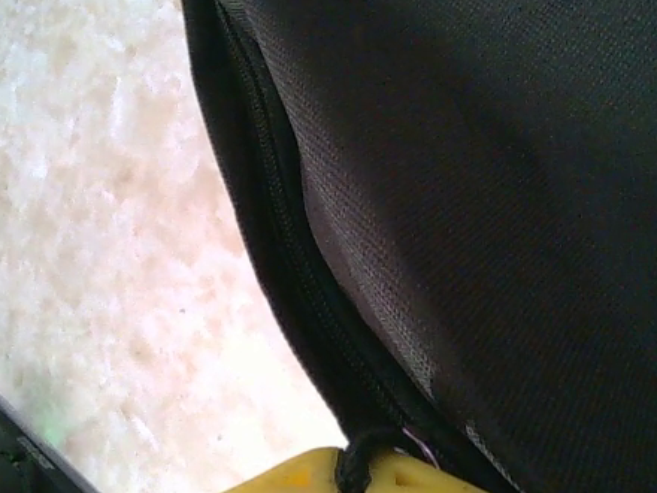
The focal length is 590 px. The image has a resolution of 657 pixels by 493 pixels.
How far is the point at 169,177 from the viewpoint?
356 mm

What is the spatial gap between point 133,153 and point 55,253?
10.6 cm

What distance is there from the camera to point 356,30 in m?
0.14

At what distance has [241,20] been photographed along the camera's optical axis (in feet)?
0.50

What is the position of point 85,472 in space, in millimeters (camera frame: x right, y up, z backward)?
(-159, -148, -384)

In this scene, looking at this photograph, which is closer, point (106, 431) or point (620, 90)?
point (620, 90)

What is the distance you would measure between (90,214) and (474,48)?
32.3 cm

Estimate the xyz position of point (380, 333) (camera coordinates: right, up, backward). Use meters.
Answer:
(0.010, -0.017, -0.113)

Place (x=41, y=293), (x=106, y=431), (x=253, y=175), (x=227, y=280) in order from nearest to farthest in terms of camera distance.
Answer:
1. (x=253, y=175)
2. (x=227, y=280)
3. (x=106, y=431)
4. (x=41, y=293)

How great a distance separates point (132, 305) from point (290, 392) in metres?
0.13

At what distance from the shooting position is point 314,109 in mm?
126

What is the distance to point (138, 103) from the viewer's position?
14.96 inches

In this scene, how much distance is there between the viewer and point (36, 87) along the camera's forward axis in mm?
458

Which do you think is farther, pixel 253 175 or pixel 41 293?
pixel 41 293

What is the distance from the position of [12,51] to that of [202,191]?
0.877ft

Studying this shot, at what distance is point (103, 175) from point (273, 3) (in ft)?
0.94

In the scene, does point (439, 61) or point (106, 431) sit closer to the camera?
point (439, 61)

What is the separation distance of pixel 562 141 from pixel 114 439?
332mm

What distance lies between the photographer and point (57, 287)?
1.376 ft

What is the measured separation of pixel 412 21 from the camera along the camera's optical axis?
149 millimetres

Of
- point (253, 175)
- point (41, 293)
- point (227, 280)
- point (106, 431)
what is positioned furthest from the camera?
point (41, 293)

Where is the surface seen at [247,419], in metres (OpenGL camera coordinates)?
(-0.042, -0.090, -0.305)

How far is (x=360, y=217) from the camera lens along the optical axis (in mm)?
114
